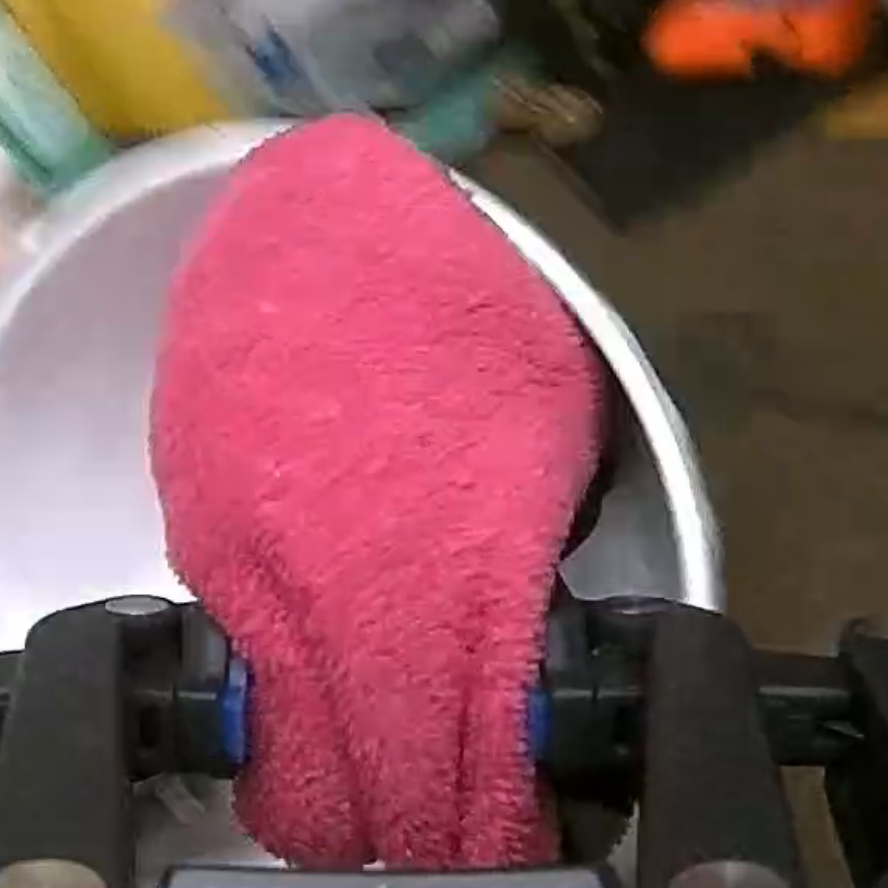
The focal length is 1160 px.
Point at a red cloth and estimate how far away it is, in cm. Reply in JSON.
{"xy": [371, 393], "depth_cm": 10.7}
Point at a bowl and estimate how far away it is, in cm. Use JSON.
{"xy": [36, 513], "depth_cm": 18.2}
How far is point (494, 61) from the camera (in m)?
0.39
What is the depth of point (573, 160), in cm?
33.6
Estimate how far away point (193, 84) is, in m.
0.52
